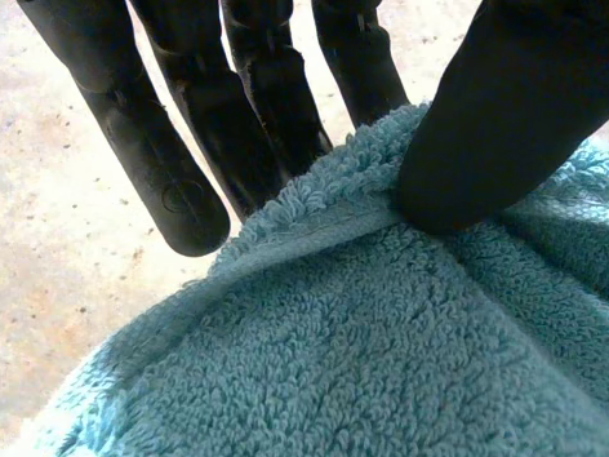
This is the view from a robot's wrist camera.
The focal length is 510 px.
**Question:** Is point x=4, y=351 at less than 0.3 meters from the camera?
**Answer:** No.

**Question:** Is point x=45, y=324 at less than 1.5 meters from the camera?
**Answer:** Yes.

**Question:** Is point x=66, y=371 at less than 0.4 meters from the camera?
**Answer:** No.

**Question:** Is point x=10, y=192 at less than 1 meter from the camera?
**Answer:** Yes.

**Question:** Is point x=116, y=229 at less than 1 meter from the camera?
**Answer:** Yes.

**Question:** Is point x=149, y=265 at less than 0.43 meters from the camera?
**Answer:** No.

